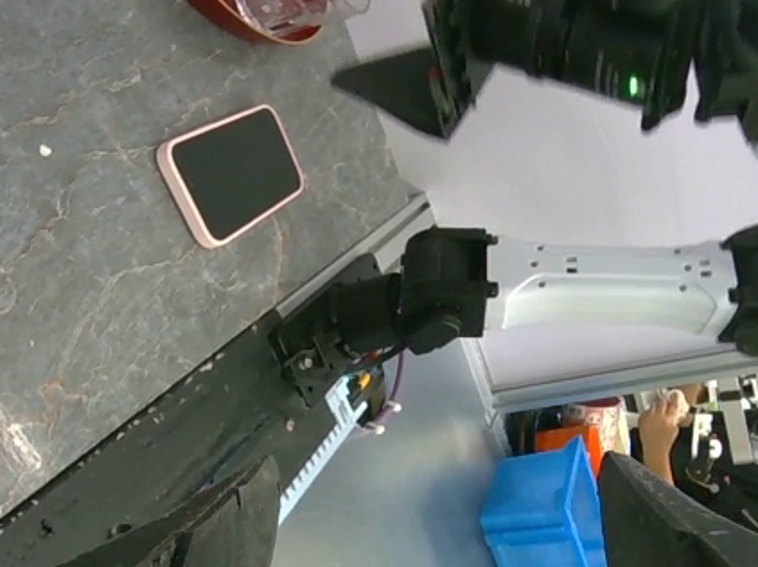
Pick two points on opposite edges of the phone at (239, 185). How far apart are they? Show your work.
Real span ≈ 7.5 cm
Edge pixels: (209, 124), (257, 221)
Apparent span = √((257 − 209)² + (221 − 124)²) = 108 px
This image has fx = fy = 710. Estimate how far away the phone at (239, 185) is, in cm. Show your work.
Distance = focal length × real span ÷ apparent span = 710 × 7.5 ÷ 108 = 49.3 cm
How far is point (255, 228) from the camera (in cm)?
54.6
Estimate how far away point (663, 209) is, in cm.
79.8
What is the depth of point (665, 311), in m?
0.52
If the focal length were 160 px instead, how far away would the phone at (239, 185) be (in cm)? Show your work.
Distance = focal length × real span ÷ apparent span = 160 × 7.5 ÷ 108 = 11.1 cm
